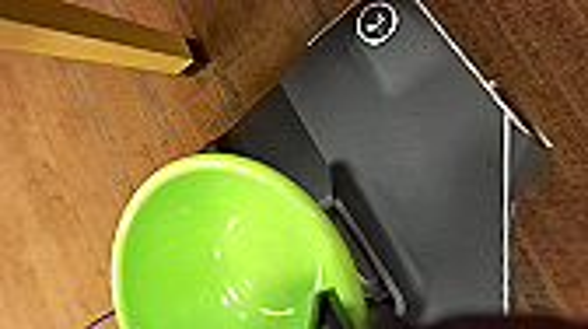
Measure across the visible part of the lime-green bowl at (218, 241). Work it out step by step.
Real span ≈ 10.2 cm
Edge pixels: (117, 241), (341, 241)
Apparent span = 341 - 117 = 224 px
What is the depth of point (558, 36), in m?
0.540
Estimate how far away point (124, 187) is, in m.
1.222
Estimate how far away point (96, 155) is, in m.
1.292
